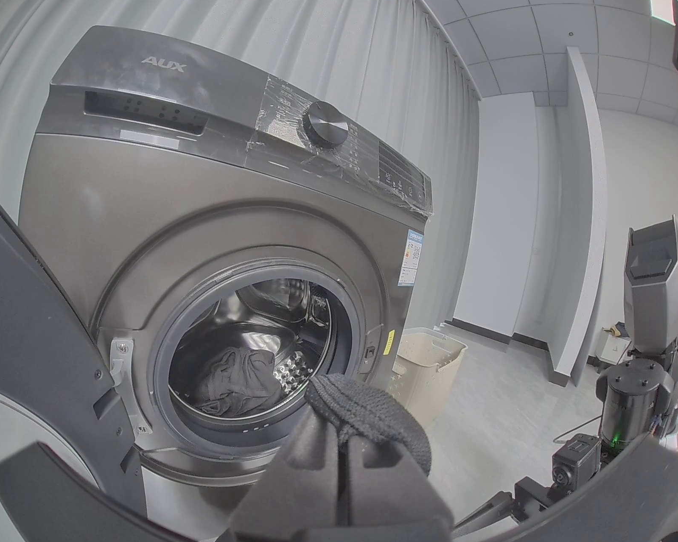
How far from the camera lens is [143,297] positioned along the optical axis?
17.2 cm

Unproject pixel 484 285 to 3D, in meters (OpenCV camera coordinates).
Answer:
(1.579, 0.159, 2.131)

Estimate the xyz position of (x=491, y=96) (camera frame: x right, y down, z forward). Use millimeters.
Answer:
(2034, -2304, 2044)

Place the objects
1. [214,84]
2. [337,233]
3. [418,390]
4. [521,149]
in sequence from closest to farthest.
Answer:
[214,84] → [337,233] → [418,390] → [521,149]

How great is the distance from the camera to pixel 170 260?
0.184 metres

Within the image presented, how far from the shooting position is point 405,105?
116.6cm

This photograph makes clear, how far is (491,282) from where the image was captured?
6.828 feet

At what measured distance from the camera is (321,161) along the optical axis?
0.253m

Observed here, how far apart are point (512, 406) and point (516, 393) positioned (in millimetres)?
187

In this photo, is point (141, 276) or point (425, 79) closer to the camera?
point (141, 276)

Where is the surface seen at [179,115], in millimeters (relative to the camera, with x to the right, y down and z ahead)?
(-148, -144, 149)

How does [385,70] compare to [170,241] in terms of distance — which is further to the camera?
[385,70]

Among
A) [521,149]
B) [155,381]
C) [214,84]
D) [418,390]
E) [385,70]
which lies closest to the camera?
[214,84]

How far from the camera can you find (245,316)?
54.4 cm

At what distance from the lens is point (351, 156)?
0.925 ft

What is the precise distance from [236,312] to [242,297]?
4.3cm

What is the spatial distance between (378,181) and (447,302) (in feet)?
6.941

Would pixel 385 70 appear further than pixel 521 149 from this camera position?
No

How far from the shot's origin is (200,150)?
0.171 m

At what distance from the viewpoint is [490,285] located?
209.3 centimetres

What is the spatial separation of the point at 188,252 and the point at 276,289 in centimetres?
42.5

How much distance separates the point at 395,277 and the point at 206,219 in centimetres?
33.4

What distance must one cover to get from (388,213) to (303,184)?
0.169m
